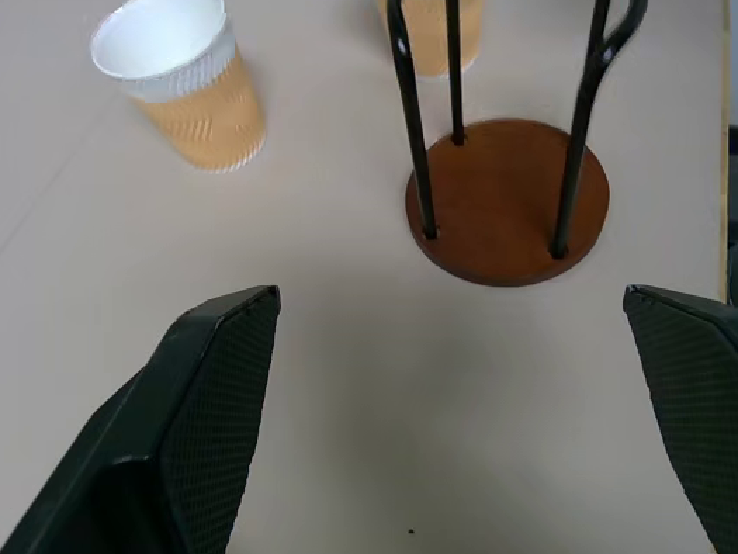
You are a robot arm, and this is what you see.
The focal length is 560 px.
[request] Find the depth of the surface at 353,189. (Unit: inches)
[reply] Somewhere near 12.5 in.
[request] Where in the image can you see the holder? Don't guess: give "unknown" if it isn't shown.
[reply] 510,203
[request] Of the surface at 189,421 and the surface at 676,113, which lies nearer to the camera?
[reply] The surface at 189,421 sits closer.
